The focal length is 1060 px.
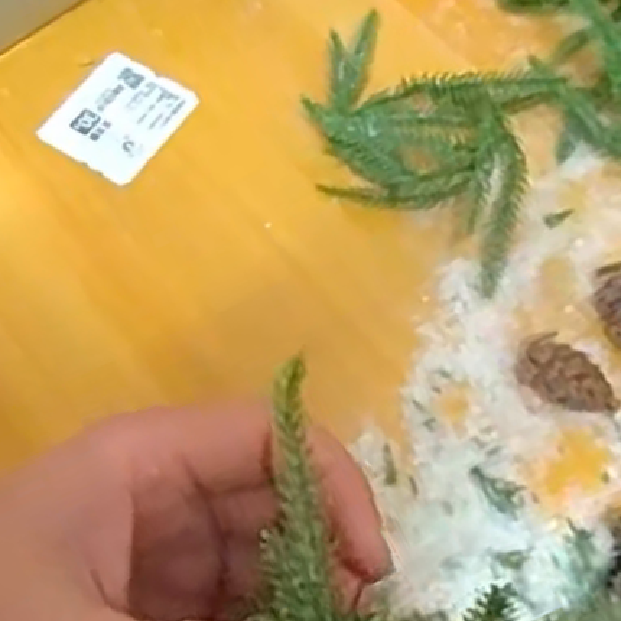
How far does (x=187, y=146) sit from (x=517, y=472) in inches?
7.38

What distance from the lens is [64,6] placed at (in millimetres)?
488

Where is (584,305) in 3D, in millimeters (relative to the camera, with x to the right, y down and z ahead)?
(106, -4, 439)

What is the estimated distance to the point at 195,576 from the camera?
0.252 m

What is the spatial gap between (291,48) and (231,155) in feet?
0.224

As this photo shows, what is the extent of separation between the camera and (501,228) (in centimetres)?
44.7

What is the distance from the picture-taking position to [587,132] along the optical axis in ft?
1.559

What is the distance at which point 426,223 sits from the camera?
1.472 ft

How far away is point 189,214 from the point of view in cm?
43.7

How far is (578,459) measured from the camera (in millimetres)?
407

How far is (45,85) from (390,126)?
15.6 cm

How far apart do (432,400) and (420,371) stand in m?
0.012

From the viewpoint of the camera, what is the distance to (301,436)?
220mm

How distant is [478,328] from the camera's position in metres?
0.428

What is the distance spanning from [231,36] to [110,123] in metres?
0.076

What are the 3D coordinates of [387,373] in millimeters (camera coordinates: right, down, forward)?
(28, 23, 414)

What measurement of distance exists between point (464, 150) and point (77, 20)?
0.632 ft

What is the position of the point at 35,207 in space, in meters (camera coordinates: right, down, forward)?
(-0.115, -0.043, 0.431)
